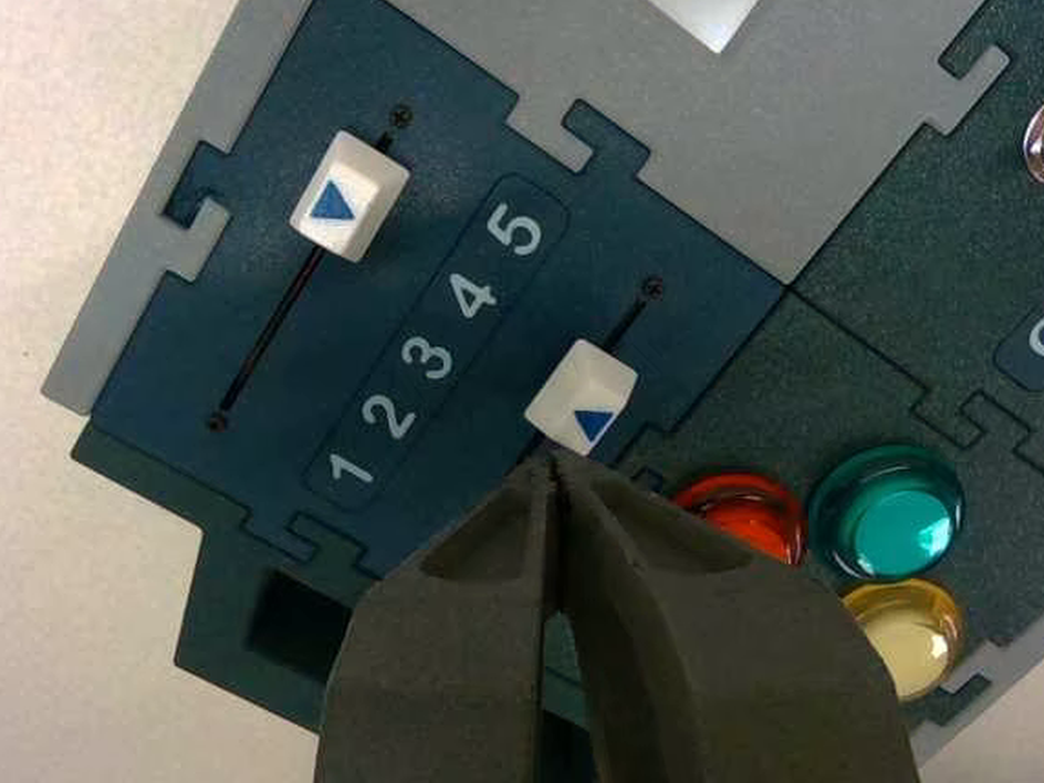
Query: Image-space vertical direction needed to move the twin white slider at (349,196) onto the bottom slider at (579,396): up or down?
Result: down
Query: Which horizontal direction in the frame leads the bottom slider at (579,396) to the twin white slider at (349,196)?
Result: left
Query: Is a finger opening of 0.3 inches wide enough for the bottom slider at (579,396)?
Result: no
